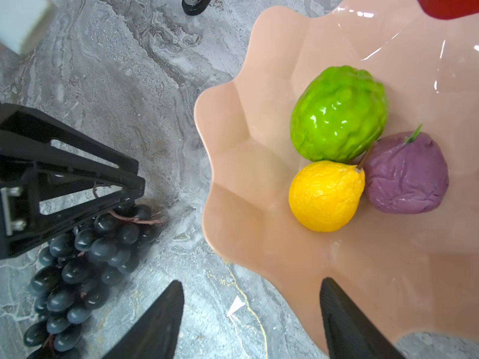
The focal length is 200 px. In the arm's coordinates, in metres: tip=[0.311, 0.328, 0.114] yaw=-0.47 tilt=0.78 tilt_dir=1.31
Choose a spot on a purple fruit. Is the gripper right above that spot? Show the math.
Purple fruit: pixel (406, 167)
Spot straight below the gripper: (260, 275)
Error right in the picture ≈ 0.098 m
Error up in the picture ≈ 0.063 m
Picture right, in the arm's axes = (cos(yaw), sin(yaw)) = (cos(-0.47), sin(-0.47)) = (0.892, -0.453)
Picture up, in the arm's axes = (-sin(yaw), cos(yaw)) = (0.453, 0.892)
Move = error right × picture right + error up × picture up = 0.098 × (0.892, -0.453) + 0.063 × (0.453, 0.892) = (0.116, 0.012) m
Goal = tip + move = (0.311, 0.328) + (0.116, 0.012) = (0.427, 0.340) m
Length of the move = √(0.116² + 0.012²) = 0.117 m
Lined up (within 0.02 m)? 0.117 ≥ 0.02, so no
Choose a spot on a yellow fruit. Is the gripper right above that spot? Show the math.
Yellow fruit: pixel (326, 188)
Spot straight below the gripper: (260, 275)
Error right in the picture ≈ 0.048 m
Error up in the picture ≈ 0.052 m
Picture right, in the arm's axes = (cos(yaw), sin(yaw)) = (cos(-0.47), sin(-0.47)) = (0.892, -0.453)
Picture up, in the arm's axes = (-sin(yaw), cos(yaw)) = (0.453, 0.892)
Move = error right × picture right + error up × picture up = 0.048 × (0.892, -0.453) + 0.052 × (0.453, 0.892) = (0.066, 0.025) m
Goal = tip + move = (0.311, 0.328) + (0.066, 0.025) = (0.377, 0.353) m
Length of the move = √(0.066² + 0.025²) = 0.071 m
Lined up (within 0.02 m)? 0.071 ≥ 0.02, so no
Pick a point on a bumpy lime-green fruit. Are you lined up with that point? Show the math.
Bumpy lime-green fruit: pixel (340, 111)
Spot straight below the gripper: (260, 275)
Error right in the picture ≈ 0.058 m
Error up in the picture ≈ 0.097 m
Picture right, in the arm's axes = (cos(yaw), sin(yaw)) = (cos(-0.47), sin(-0.47)) = (0.892, -0.453)
Picture up, in the arm's axes = (-sin(yaw), cos(yaw)) = (0.453, 0.892)
Move = error right × picture right + error up × picture up = 0.058 × (0.892, -0.453) + 0.097 × (0.453, 0.892) = (0.096, 0.060) m
Goal = tip + move = (0.311, 0.328) + (0.096, 0.060) = (0.407, 0.388) m
Length of the move = √(0.096² + 0.060²) = 0.113 m
Lined up (within 0.02 m)? 0.113 ≥ 0.02, so no
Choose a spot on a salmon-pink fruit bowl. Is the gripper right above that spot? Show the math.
Salmon-pink fruit bowl: pixel (448, 271)
Spot straight below the gripper: (260, 275)
Error right in the picture ≈ 0.122 m
Error up in the picture ≈ 0.003 m
Picture right, in the arm's axes = (cos(yaw), sin(yaw)) = (cos(-0.47), sin(-0.47)) = (0.892, -0.453)
Picture up, in the arm's axes = (-sin(yaw), cos(yaw)) = (0.453, 0.892)
Move = error right × picture right + error up × picture up = 0.122 × (0.892, -0.453) + 0.003 × (0.453, 0.892) = (0.110, -0.053) m
Goal = tip + move = (0.311, 0.328) + (0.110, -0.053) = (0.421, 0.275) m
Length of the move = √(0.110² + (-0.053)²) = 0.122 m
Lined up (within 0.02 m)? 0.122 ≥ 0.02, so no
